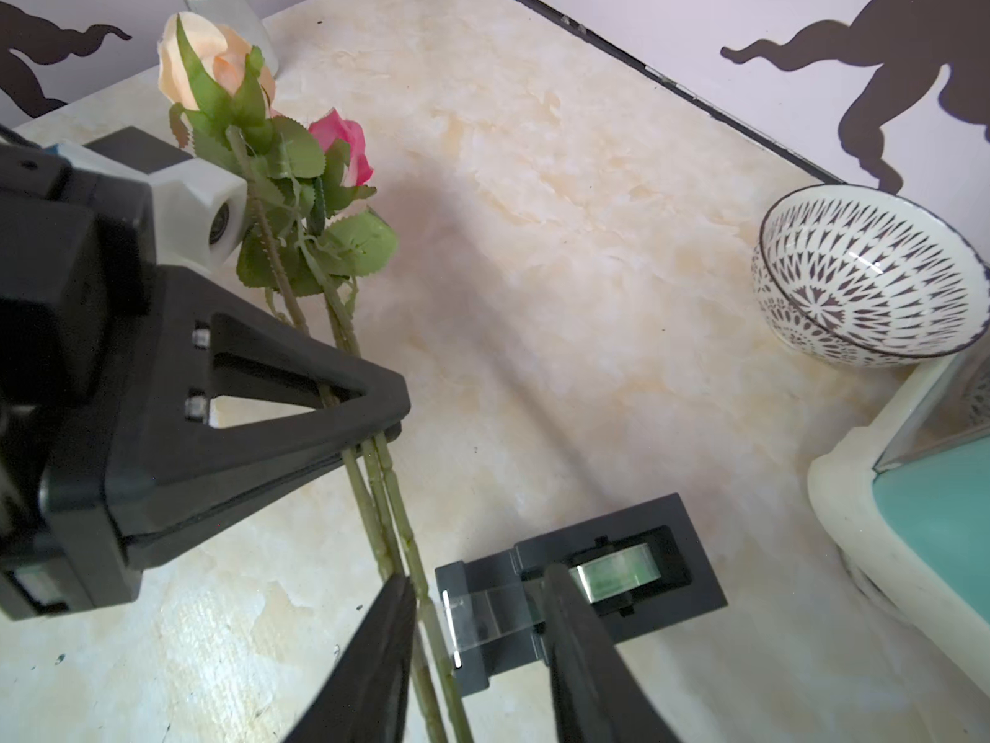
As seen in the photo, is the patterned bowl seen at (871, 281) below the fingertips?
No.

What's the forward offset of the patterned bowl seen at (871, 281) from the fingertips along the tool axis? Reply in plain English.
To be level with the patterned bowl seen at (871, 281), the gripper must still advance 20.2 centimeters.

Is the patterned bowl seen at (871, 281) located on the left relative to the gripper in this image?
no

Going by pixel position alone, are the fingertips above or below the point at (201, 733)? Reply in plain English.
The fingertips appear above the point at (201, 733) in the picture.

